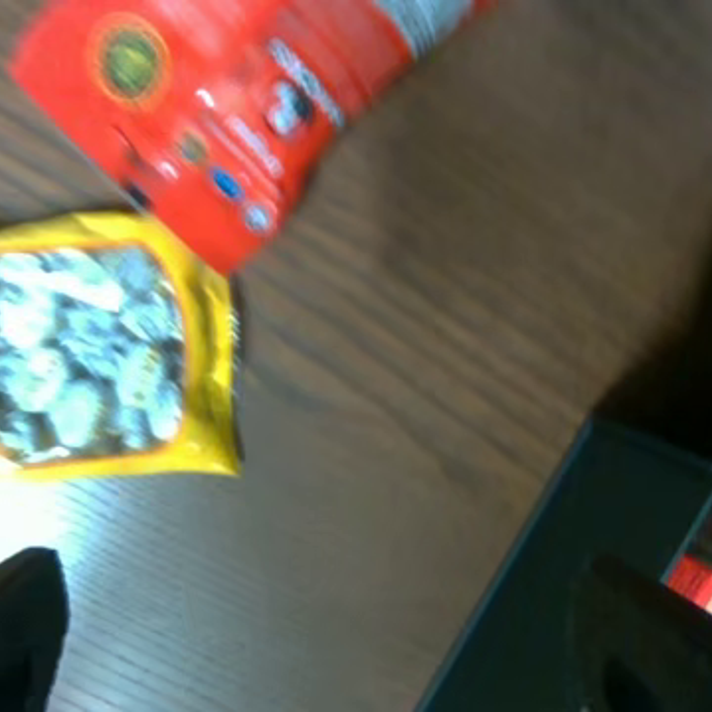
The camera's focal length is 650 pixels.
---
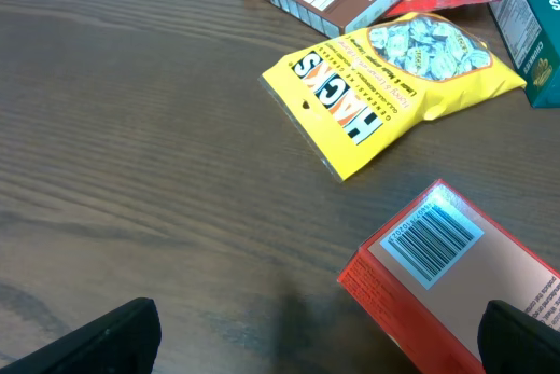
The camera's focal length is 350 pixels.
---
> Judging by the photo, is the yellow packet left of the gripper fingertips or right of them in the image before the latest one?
left
